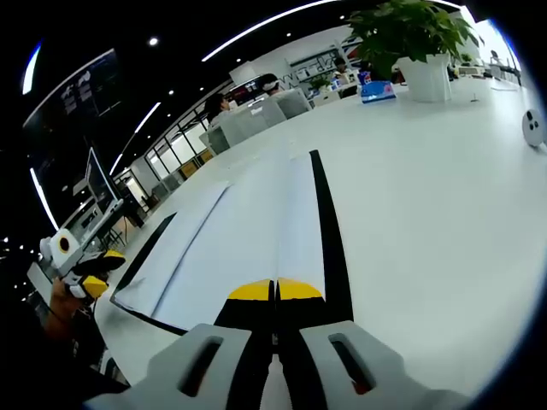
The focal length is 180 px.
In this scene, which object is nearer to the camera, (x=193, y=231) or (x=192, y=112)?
(x=193, y=231)

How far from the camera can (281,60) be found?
368.8 centimetres

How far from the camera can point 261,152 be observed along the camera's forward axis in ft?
1.76

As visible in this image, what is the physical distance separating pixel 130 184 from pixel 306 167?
19.764 ft

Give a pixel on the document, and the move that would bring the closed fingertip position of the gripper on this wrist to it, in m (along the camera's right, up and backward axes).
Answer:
[256, 239], offset (-0.030, 0.017, -0.057)

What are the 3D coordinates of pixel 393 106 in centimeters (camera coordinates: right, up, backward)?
(32.6, 26.3, -36.1)

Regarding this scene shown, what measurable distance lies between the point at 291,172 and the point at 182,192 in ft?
1.97

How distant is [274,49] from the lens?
3.56m

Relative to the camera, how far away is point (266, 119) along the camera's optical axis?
1194 millimetres

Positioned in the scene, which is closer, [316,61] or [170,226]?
[170,226]

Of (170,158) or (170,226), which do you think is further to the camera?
(170,158)

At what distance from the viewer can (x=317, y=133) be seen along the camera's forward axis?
1.395 feet

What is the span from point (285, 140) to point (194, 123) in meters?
5.24

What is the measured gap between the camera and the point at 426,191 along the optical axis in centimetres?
11.7

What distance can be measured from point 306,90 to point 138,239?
4818 mm

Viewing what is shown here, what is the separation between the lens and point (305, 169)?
273 millimetres

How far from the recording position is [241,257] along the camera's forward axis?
0.561ft

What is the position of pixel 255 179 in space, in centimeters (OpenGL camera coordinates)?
(-3.8, 4.4, -34.6)
